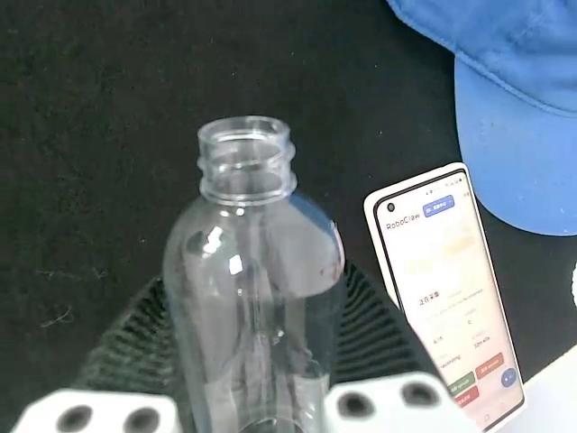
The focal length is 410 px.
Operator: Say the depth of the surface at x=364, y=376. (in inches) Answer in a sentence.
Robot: The surface at x=364, y=376 lies at roughly 3.5 in from the camera.
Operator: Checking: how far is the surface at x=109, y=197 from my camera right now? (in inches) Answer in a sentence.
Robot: Looking through the camera, the surface at x=109, y=197 is about 6.9 in away.
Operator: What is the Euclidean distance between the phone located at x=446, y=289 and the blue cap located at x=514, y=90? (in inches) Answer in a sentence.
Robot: The Euclidean distance from the phone located at x=446, y=289 to the blue cap located at x=514, y=90 measures 5.0 in.
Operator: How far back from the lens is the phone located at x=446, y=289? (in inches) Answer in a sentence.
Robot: The phone located at x=446, y=289 has a depth from the camera of 9.2 in.
